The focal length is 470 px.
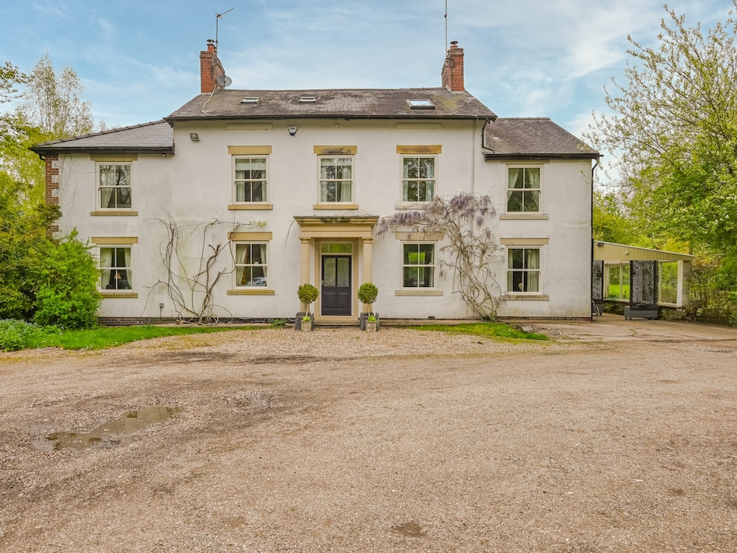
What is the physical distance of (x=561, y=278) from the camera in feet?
57.4

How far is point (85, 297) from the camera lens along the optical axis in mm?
13876

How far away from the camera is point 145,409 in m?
6.29

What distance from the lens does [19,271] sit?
12.8 metres

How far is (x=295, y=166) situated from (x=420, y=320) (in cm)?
710

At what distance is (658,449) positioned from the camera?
5116mm

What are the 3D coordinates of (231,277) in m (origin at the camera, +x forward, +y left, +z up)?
(16.57, 4.95, -0.02)

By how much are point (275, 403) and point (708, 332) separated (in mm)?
14611

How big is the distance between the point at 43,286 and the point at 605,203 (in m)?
19.6

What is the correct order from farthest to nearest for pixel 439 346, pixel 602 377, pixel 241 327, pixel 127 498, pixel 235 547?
pixel 241 327 > pixel 439 346 > pixel 602 377 > pixel 127 498 > pixel 235 547

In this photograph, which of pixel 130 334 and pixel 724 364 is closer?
pixel 724 364

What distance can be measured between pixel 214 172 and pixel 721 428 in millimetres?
15509

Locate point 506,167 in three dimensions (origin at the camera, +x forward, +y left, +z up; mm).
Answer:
(17310, -4911, 3915)

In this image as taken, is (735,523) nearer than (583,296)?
Yes

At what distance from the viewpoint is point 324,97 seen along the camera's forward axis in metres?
18.9

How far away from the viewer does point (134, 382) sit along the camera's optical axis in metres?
7.80

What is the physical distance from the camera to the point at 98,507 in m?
3.60

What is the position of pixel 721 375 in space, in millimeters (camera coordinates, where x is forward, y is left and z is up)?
(8907, -6303, -1774)

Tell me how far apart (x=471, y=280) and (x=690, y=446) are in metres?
12.1

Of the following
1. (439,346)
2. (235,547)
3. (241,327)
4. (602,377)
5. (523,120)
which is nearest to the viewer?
(235,547)

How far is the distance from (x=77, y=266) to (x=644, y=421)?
1487 centimetres

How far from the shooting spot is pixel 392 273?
1701 cm

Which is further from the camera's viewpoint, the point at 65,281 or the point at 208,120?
the point at 208,120
